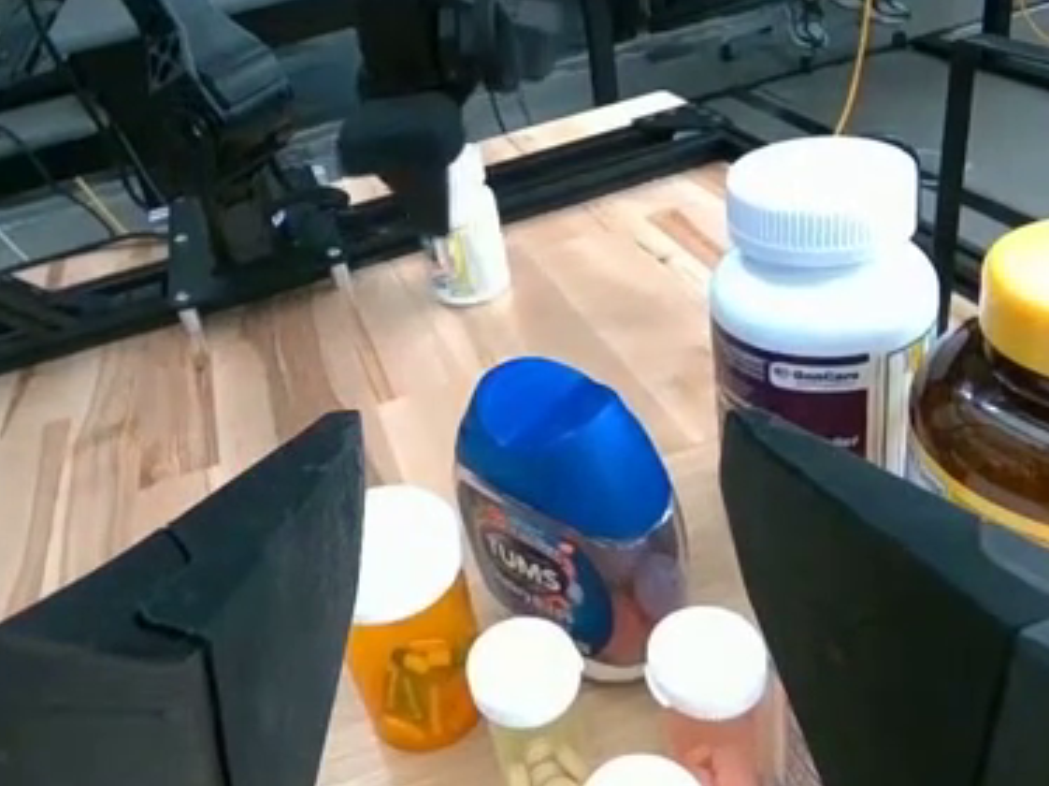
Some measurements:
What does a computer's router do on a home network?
It directs traffic between devices and the internet.
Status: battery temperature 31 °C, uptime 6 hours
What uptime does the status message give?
The uptime is 6 hours.
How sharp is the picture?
It's a little soft, with fine detail and small print hard to make out.
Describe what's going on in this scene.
Two dark gripper fingers reach over a wooden tabletop holding several pill and supplement bottles, with a container of Tums between them. Another white bottle stands farther back, near dark equipment and a black metal frame.
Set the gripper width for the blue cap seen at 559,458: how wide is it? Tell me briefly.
3.7 cm, roughly.
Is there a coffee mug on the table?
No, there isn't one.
